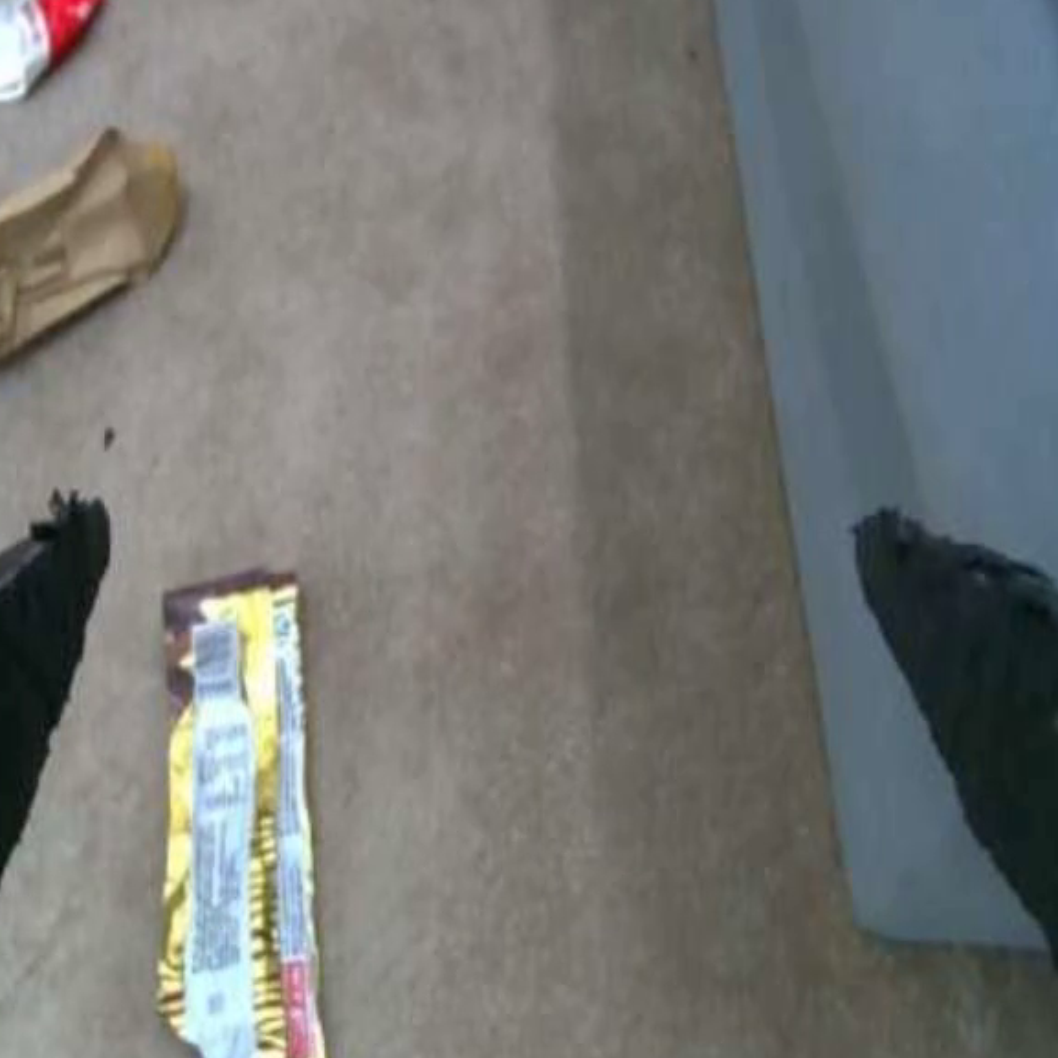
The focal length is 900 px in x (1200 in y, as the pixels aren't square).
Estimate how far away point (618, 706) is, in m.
0.47
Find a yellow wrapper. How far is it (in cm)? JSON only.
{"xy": [231, 994], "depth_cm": 41.6}
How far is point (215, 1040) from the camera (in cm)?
40.9
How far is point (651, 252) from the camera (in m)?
0.59
